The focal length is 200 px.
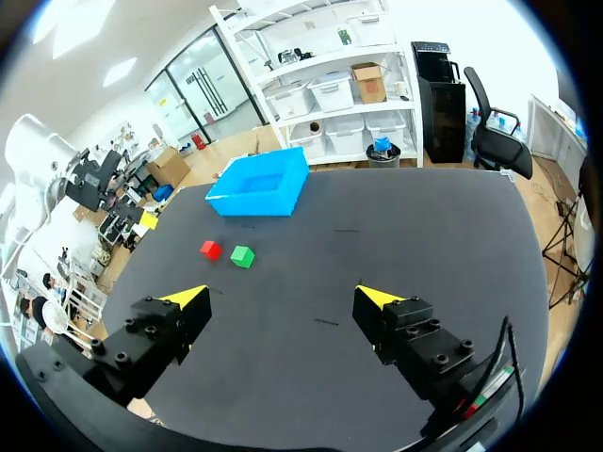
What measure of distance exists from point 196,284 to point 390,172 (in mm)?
490

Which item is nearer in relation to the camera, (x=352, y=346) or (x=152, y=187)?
(x=352, y=346)

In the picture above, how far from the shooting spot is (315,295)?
0.281 meters

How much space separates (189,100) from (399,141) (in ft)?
13.518

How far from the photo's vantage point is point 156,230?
64.1cm

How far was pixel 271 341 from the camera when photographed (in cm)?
25.2

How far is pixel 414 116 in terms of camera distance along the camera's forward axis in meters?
1.105

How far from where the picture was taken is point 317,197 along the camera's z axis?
1.395 feet

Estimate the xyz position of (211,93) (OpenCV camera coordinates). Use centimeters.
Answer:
(-155.0, -248.3, 311.9)

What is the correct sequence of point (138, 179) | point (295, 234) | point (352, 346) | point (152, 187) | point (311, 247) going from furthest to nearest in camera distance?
1. point (152, 187)
2. point (138, 179)
3. point (295, 234)
4. point (311, 247)
5. point (352, 346)

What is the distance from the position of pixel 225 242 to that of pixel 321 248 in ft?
0.749

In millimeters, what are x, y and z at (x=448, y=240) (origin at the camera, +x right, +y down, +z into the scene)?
(248, 33, 241)

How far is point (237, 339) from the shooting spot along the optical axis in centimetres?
27.0

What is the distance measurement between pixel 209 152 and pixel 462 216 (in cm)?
403.5

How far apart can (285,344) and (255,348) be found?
49mm

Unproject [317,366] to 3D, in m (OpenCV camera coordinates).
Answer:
(0.034, 0.190, 0.205)

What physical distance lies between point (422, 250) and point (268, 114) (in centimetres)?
152.3

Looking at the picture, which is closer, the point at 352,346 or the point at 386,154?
the point at 352,346

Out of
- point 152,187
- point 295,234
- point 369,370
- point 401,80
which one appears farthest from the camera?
point 152,187

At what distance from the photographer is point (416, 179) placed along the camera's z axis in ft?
1.142

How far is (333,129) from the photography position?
1457 mm

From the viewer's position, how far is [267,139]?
2.723 m

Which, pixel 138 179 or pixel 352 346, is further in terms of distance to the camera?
pixel 138 179
